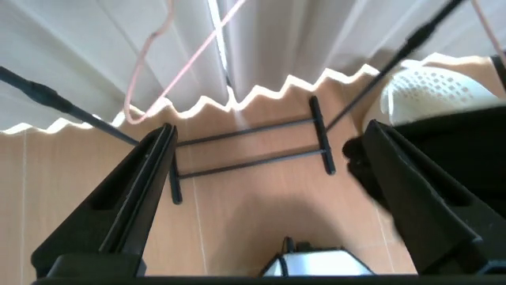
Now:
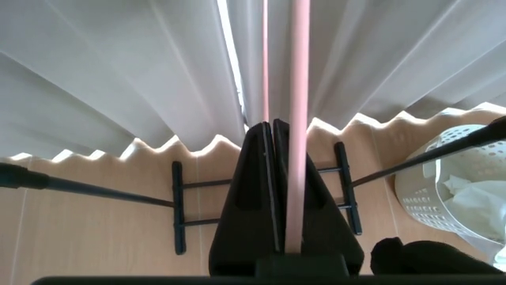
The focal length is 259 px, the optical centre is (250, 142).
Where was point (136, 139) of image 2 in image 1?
[126, 104]
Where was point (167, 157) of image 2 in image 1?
[158, 120]
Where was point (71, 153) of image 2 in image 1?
[66, 122]
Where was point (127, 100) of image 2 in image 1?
[121, 59]
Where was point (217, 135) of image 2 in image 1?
[202, 96]
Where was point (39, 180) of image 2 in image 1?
[67, 106]
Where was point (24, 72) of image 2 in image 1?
[28, 31]
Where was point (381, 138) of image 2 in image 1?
[350, 91]
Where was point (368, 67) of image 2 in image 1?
[329, 18]
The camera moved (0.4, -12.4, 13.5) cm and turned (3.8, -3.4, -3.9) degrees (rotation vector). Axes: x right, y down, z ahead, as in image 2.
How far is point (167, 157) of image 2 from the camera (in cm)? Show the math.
Same point in image 1: (158, 120)
Lens distortion: small
Without the rotation = (158, 120) rotated by (-3.8, 3.4, 3.9) degrees = (176, 132)
Shift in y = 132 - 157 = -25 px
Pixels from centre = 132 - 142 = -10 px
Depth = (focal length * move down - pixels from centre * move ahead) / shift = (259 * (-12.4) - (-10) * 13.5) / (-25) = (-3211.6 - (-135)) / (-25) = -3076.6 / (-25) = 123.1 cm
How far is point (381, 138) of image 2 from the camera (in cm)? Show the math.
Same point in image 1: (350, 91)
Lens distortion: small
Without the rotation = (350, 91) rotated by (-3.8, 3.4, 3.9) degrees = (370, 115)
Shift in y = 115 - 138 = -23 px
Pixels from centre = 115 - 142 = -27 px
Depth = (focal length * move down - pixels from centre * move ahead) / shift = (259 * (-12.4) - (-27) * 13.5) / (-23) = (-3211.6 - (-364.5)) / (-23) = -2847.1 / (-23) = 123.8 cm
